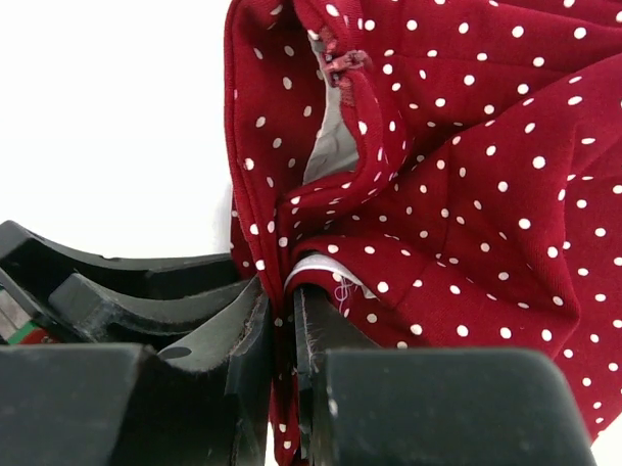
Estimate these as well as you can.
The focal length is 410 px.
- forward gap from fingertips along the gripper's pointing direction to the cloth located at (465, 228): 1.6 cm.
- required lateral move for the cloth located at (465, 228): Right.
